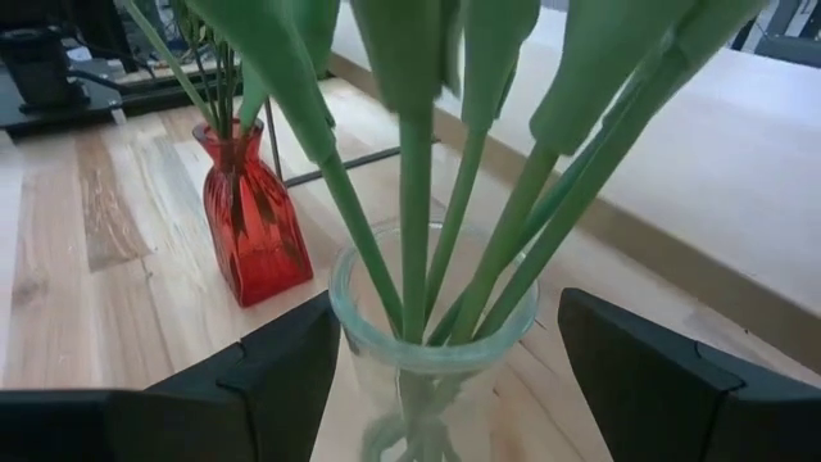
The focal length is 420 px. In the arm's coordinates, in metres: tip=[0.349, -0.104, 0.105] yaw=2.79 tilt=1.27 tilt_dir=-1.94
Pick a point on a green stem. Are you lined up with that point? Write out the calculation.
Green stem: at (417, 122)
Where the gripper would land if lowered vertically: (451, 304)
Error right in the picture ~ -0.012 m
Error up in the picture ~ -0.011 m, after correcting for the viewing angle (in raw pixels, the point is above the landing spot)
Picture right, in the arm's axes = (cos(yaw), sin(yaw)) = (cos(2.79), sin(2.79)) = (-0.939, 0.344)
Picture up, in the arm's axes = (-sin(yaw), cos(yaw)) = (-0.344, -0.939)
Move = error right * picture right + error up * picture up = -0.012 * (-0.939, 0.344) + (-0.011) * (-0.344, -0.939) = (0.015, 0.006) m
New position = tip + move = (0.349, -0.104) + (0.015, 0.006) = (0.364, -0.098) m
Distance to move = sqrt(0.015**2 + 0.006**2) = 0.016 m
Lined up (within 0.02 m)? 0.016 < 0.02, so yes
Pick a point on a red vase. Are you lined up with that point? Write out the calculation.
Red vase: at (263, 261)
Where the gripper would land if lowered vertically: (451, 304)
Error right in the picture ~ -0.100 m
Error up in the picture ~ 0.124 m
Picture right, in the arm's axes = (cos(yaw), sin(yaw)) = (cos(2.79), sin(2.79)) = (-0.939, 0.344)
Picture up, in the arm's axes = (-sin(yaw), cos(yaw)) = (-0.344, -0.939)
Move = error right * picture right + error up * picture up = -0.100 * (-0.939, 0.344) + 0.124 * (-0.344, -0.939) = (0.051, -0.151) m
New position = tip + move = (0.349, -0.104) + (0.051, -0.151) = (0.400, -0.255) m
Distance to move = sqrt(0.051**2 + (-0.151)**2) = 0.159 m
Lined up (within 0.02 m)? 0.159 >= 0.02, so no
